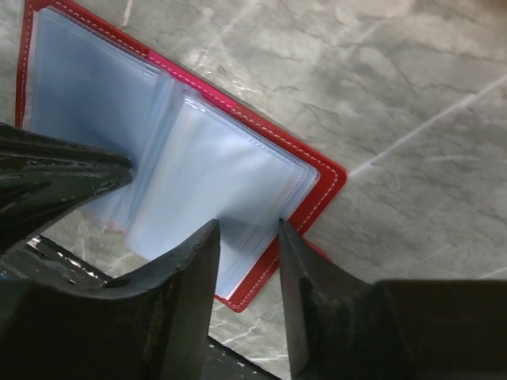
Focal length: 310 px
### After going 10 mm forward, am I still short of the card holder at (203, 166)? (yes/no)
yes

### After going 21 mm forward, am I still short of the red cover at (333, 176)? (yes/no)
no

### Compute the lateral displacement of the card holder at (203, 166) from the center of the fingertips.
left: 21 mm

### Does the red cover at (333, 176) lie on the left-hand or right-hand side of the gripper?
right

